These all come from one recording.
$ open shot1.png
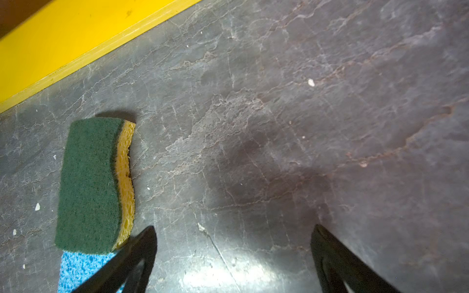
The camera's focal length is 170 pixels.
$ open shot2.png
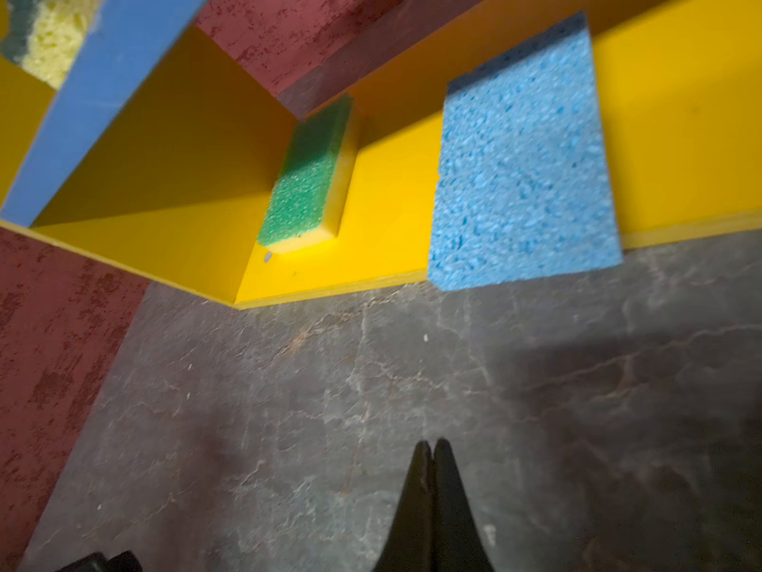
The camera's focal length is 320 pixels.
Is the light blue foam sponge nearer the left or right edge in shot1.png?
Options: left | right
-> left
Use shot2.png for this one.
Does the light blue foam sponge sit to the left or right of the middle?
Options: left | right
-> right
